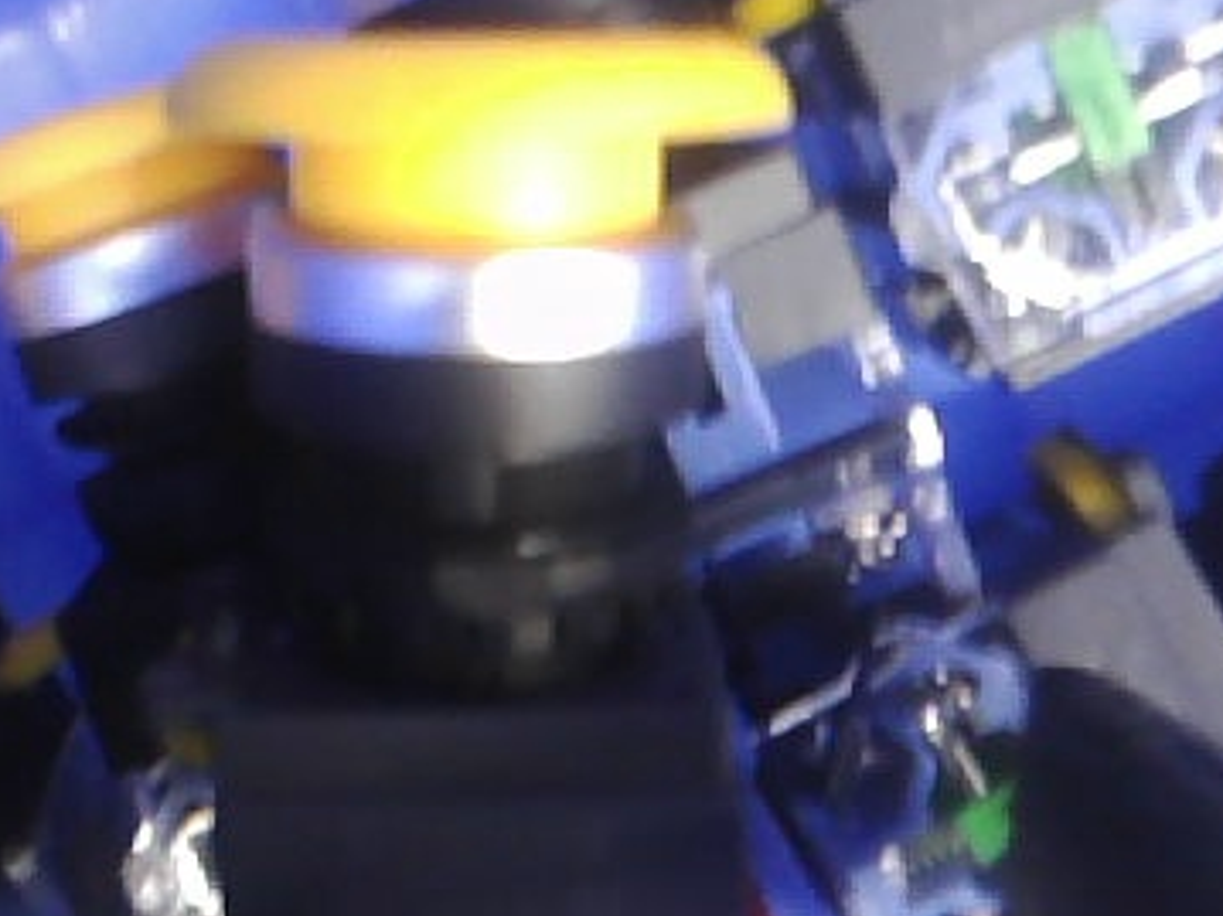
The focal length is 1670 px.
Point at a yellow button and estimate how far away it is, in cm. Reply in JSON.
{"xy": [430, 137], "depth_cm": 9.2}
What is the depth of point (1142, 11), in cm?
13.1
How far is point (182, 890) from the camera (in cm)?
13.3
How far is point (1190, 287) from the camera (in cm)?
13.3
